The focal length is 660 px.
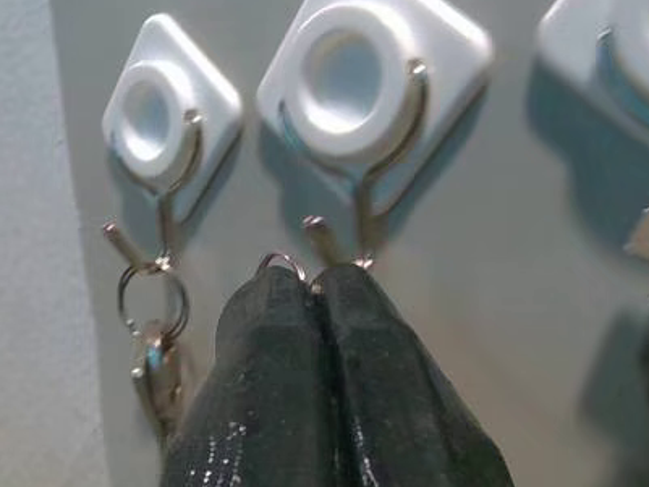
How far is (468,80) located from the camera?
4.63 inches

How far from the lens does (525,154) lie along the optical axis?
11.4 centimetres

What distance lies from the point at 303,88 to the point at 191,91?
0.124 ft

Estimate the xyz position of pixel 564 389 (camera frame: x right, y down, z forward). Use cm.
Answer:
(4.0, 2.5, 11.5)

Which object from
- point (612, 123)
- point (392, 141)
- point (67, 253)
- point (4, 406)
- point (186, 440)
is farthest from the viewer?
point (4, 406)

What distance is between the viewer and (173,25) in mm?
162

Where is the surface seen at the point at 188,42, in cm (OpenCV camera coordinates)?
(-3.3, -4.9, 15.9)

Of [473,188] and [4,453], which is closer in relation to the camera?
[473,188]

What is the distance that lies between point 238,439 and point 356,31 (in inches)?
3.44

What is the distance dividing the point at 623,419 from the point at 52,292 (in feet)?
0.62

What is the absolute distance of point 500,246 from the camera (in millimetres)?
119

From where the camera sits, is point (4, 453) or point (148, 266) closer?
point (148, 266)

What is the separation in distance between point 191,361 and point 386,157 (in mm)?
83

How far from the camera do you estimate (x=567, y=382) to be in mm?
114

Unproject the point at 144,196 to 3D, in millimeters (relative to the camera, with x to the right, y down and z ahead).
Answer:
(-51, -13, 182)

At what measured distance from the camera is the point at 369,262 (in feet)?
0.44

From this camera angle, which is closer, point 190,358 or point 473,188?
point 473,188

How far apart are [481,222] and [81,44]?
0.14 m

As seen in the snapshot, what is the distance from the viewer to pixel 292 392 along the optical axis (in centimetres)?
6.5

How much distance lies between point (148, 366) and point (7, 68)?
13.5 centimetres

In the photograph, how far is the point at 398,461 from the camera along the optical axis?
2.39 inches

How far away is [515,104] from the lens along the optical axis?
4.49 inches

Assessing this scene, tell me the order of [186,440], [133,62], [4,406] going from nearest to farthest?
[186,440]
[133,62]
[4,406]
